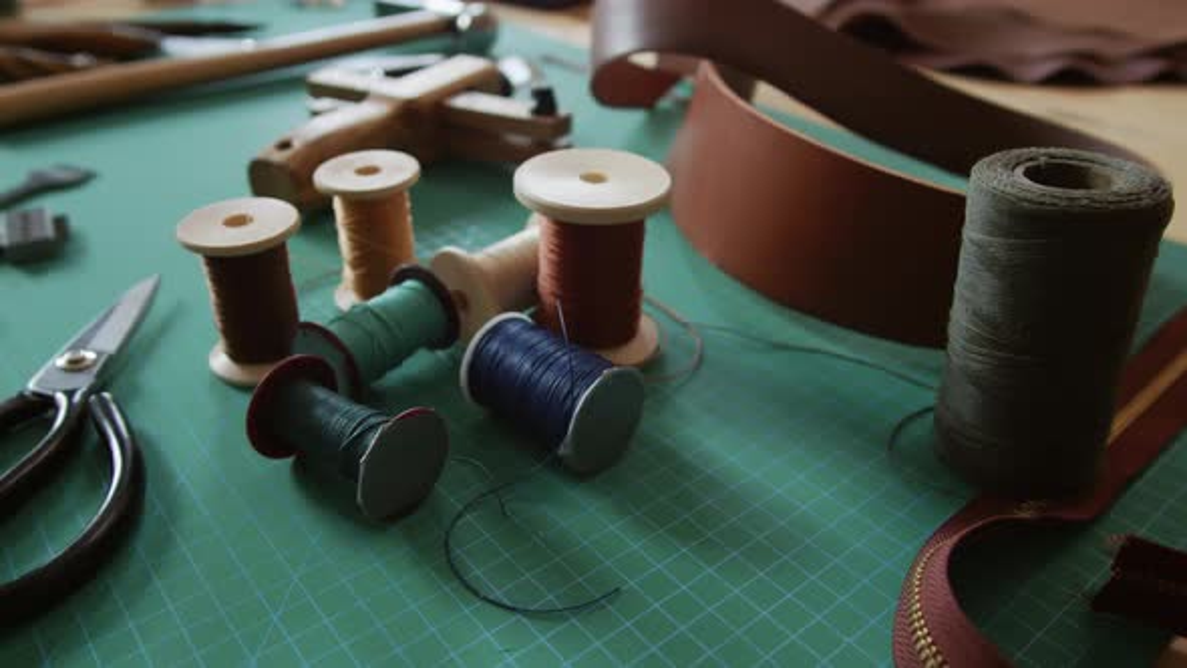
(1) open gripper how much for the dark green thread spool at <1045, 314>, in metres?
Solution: 0.048 meters.
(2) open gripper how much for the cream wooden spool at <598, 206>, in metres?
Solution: 0.046 meters.
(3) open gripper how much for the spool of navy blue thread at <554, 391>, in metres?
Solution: 0.029 meters.
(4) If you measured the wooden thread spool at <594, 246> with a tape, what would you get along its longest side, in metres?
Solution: 0.068 meters.
